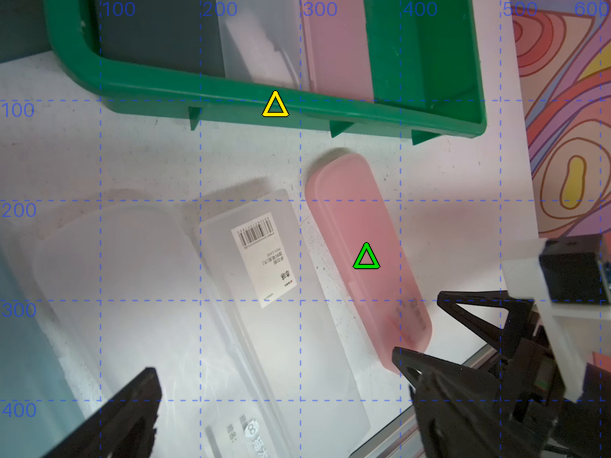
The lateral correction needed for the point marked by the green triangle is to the right.
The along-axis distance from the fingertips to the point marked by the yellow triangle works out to 10.7 centimetres.
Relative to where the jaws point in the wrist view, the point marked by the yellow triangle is 8.2 centimetres up.
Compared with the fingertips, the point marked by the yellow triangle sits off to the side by 0.6 centimetres left.
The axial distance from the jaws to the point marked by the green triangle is 15.1 centimetres.
